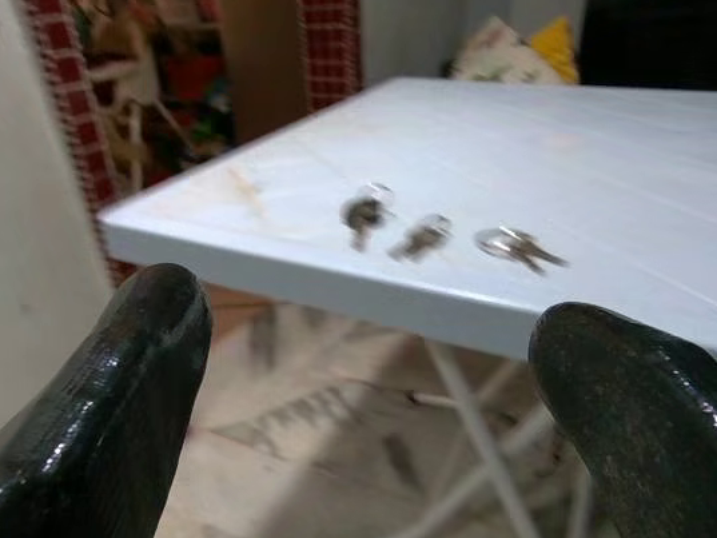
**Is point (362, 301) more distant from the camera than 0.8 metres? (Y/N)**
N

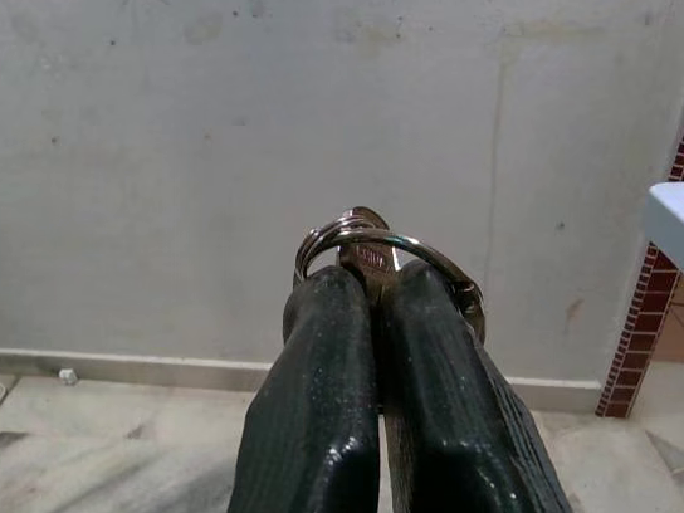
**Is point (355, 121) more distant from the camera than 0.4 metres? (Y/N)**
Y

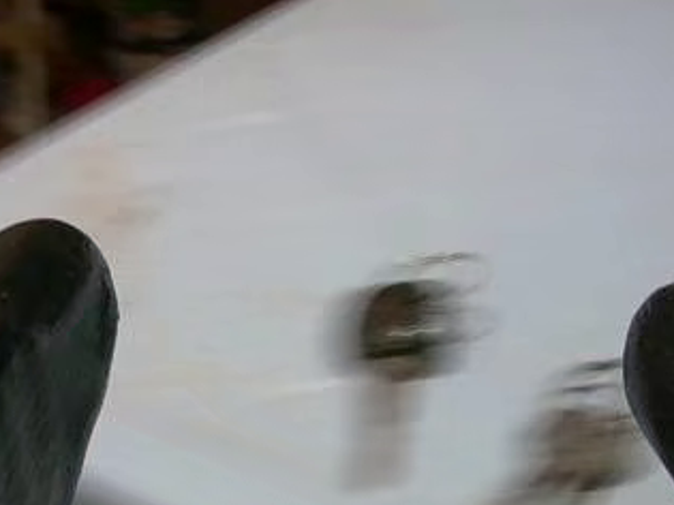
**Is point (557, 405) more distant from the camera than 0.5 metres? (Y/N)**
N

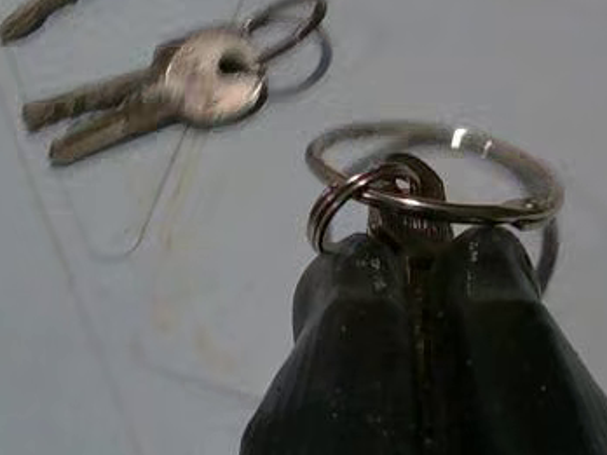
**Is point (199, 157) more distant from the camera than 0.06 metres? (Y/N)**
Y

